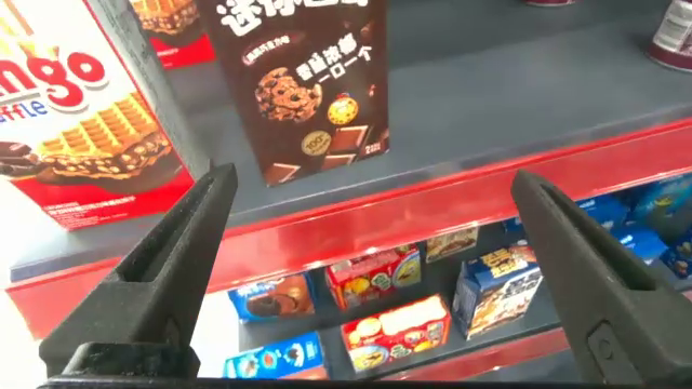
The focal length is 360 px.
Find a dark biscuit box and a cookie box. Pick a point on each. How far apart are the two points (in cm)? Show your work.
Dark biscuit box: at (301, 49), depth ~ 16.4 cm
Cookie box: at (407, 330), depth ~ 44.4 cm
Gap in the image plane ~ 25.4 cm
Depth gap = 44.4 - 16.4 = 28.0 cm
Total distance = sqrt(gap in the image plane**2 + depth gap**2) = sqrt(25.4**2 + 28.0**2) = 37.8 cm
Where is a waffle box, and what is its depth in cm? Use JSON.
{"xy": [94, 128], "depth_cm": 17.7}
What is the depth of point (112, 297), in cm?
7.2
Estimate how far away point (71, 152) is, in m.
0.184
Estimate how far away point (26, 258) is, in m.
0.211
